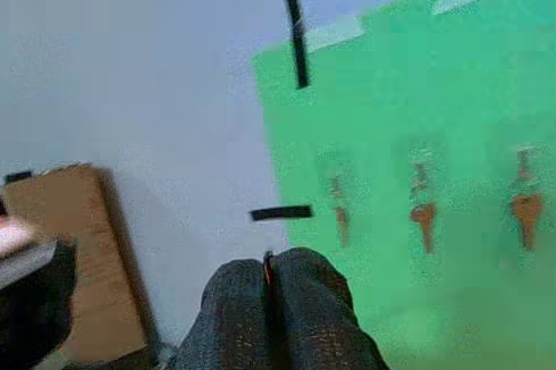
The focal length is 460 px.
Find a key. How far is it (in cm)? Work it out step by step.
Pixel: (424, 212)
Opposite edges: (423, 203), (423, 244)
Apparent size = 244 - 203 = 41 px
Actual size ≈ 4.1 cm
Depth = focal length * actual size / apparent size = 460 * 4.1 / 41 = 46.0 cm
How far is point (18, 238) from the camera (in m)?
0.156
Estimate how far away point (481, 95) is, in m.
0.377
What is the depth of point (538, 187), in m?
0.367
